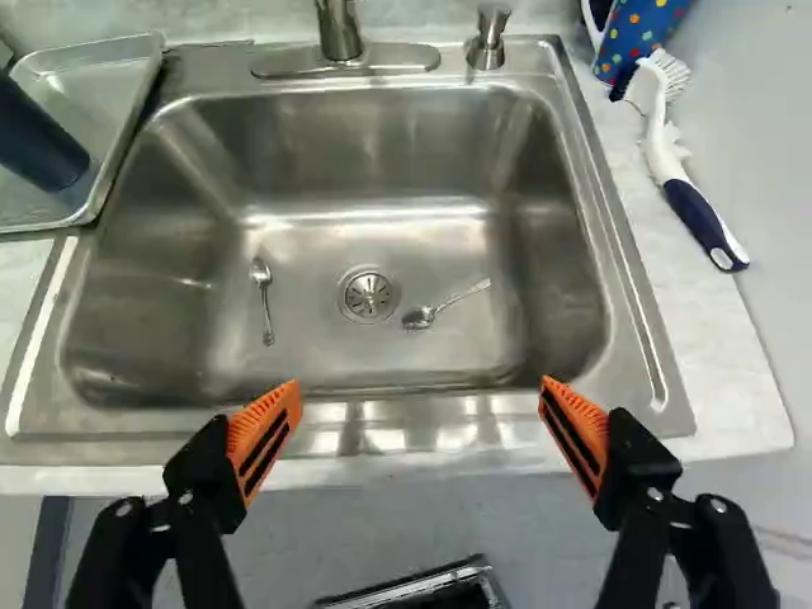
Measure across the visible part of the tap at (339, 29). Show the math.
True span: about 4.6 cm
Endpoints: (320, 32), (356, 27)
Apparent span = sqrt((356 - 320)^2 + (32 - 27)^2) = 36 px
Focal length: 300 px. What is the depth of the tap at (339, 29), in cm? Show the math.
Depth = focal length * true span / apparent span = 300 * 4.6 / 36 = 38.3 cm
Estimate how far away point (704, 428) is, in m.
0.259
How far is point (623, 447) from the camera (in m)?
0.114
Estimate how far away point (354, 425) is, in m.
0.263
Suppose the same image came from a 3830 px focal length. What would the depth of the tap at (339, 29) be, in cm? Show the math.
Depth = focal length * true span / apparent span = 3830 * 4.6 / 36 = 489.4 cm
